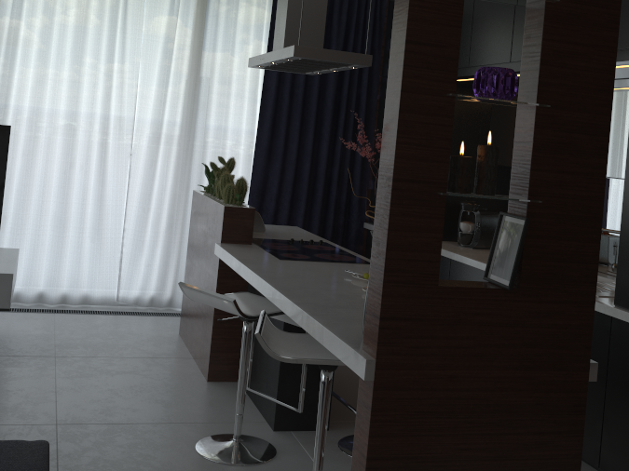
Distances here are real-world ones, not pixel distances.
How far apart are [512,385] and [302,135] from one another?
4086 millimetres

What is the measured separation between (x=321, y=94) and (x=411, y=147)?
4152mm

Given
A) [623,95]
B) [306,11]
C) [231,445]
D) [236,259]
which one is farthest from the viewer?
[306,11]

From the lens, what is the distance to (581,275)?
2.62 meters

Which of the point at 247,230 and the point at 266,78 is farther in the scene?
the point at 266,78

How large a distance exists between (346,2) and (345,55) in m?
2.19

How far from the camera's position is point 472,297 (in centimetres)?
251

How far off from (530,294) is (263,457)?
1587 millimetres

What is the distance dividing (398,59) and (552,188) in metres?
0.63

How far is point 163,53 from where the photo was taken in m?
6.02

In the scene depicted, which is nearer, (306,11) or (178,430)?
(178,430)

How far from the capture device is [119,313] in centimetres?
608

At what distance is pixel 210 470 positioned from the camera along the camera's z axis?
11.4 feet

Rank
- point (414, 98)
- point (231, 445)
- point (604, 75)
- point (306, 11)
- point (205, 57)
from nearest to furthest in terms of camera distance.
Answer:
point (414, 98) < point (604, 75) < point (231, 445) < point (306, 11) < point (205, 57)

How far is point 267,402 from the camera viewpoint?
4121 millimetres

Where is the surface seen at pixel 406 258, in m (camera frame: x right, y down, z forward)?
(0.27, 0.06, 2.43)

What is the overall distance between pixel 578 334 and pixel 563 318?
8 cm

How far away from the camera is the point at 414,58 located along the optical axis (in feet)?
7.71

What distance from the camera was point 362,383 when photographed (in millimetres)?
2529

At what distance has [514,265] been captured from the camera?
2.50 m

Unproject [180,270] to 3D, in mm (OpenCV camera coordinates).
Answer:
(-1015, 259, 6309)

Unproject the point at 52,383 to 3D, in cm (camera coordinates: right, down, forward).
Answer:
(-134, 75, 435)

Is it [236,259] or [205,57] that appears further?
[205,57]
